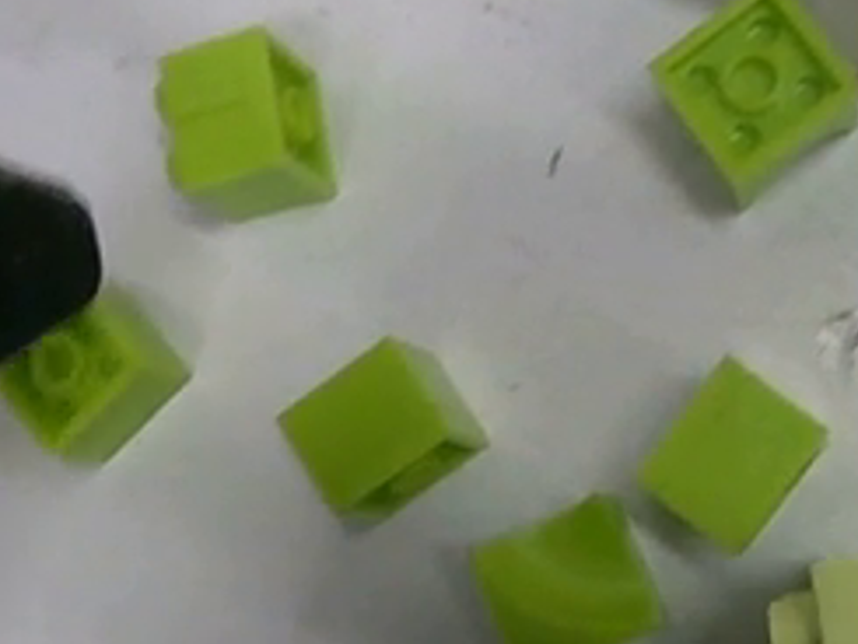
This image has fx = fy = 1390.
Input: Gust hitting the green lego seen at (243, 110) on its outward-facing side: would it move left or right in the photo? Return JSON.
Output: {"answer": "right"}
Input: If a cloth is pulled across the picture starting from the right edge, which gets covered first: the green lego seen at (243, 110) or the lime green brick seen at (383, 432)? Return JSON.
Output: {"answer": "the lime green brick"}
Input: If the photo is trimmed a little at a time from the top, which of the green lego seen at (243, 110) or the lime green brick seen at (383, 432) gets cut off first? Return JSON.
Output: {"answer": "the green lego"}
